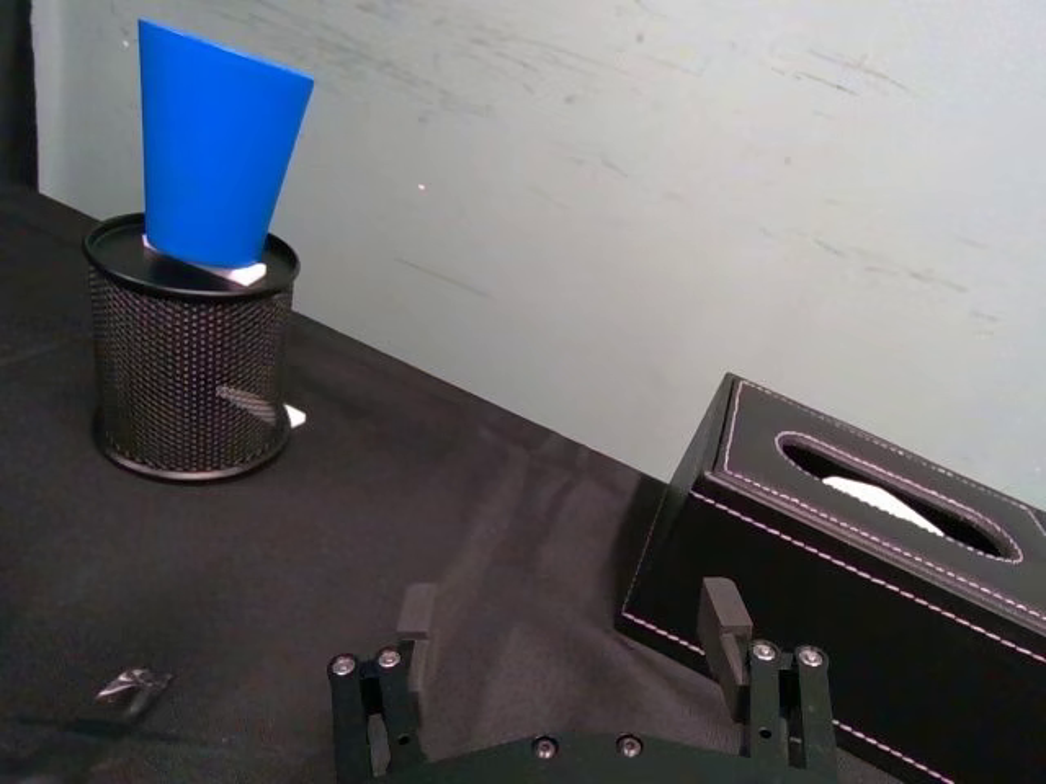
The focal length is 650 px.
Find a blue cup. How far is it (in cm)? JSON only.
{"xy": [223, 110], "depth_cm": 23.1}
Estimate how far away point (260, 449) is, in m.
0.314
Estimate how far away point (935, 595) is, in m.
0.236
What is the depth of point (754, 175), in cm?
60.9
